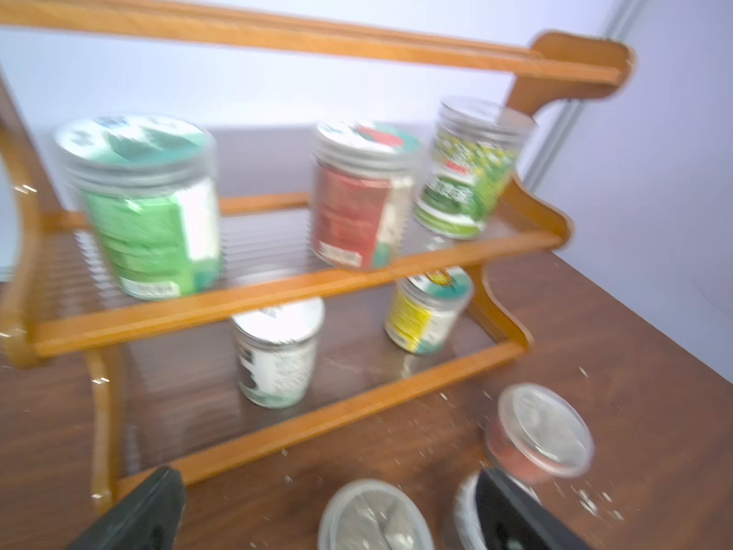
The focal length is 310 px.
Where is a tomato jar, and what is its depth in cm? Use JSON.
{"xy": [364, 153], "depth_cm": 19.8}
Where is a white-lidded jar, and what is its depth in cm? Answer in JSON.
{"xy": [276, 333], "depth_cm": 25.5}
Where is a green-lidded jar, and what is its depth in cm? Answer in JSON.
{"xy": [138, 165], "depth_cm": 15.6}
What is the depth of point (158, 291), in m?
0.202
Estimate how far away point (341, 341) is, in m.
0.390
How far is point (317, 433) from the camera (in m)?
0.300
